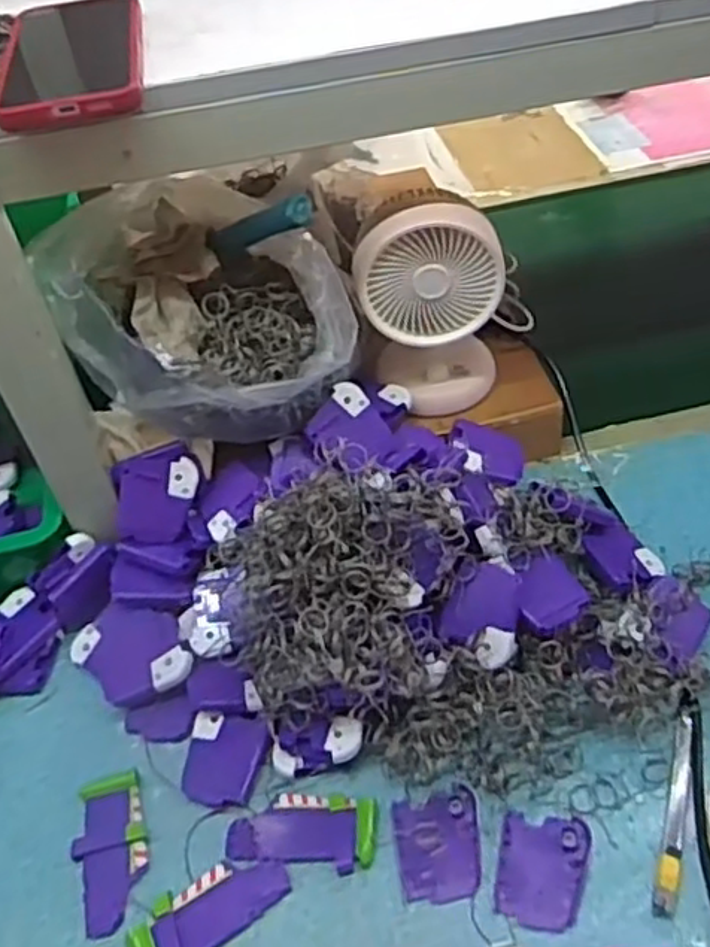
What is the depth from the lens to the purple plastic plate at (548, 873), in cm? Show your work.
Edges: (550, 816), (550, 933)
Real size parallel to the image plane ~ 6.9 cm
Size in pixels = 933 - 816 = 117 px
Focal length ~ 880 px
Distance from the camera = focal length * real size / size in pixels = 880 * 6.9 / 117 = 51.9 cm
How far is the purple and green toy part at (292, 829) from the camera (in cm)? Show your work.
Edges: (228, 829), (377, 845)
Real size parallel to the image plane ~ 9.2 cm
Size in pixels = sqrt((377 - 228)**2 + (845 - 829)**2) = 150 px
Distance from the camera = focal length * real size / size in pixels = 880 * 9.2 / 150 = 54.0 cm
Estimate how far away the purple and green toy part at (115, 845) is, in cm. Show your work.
Edges: (93, 782), (118, 929)
Real size parallel to the image plane ~ 9.2 cm
Size in pixels = sqrt((118 - 93)**2 + (929 - 782)**2) = 149 px
Distance from the camera = focal length * real size / size in pixels = 880 * 9.2 / 149 = 54.3 cm
